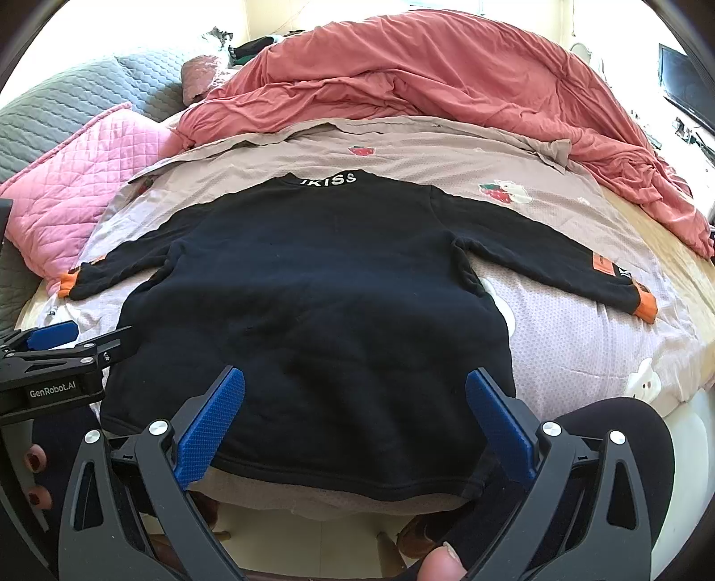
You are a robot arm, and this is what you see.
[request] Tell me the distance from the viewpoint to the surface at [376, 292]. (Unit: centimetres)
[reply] 24.7
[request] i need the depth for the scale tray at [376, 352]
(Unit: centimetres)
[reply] not visible
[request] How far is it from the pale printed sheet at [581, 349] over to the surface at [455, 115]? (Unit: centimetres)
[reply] 63.4
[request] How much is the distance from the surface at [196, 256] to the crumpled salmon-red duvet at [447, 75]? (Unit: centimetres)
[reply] 76.6
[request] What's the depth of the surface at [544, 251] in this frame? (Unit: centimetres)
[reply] 30.2
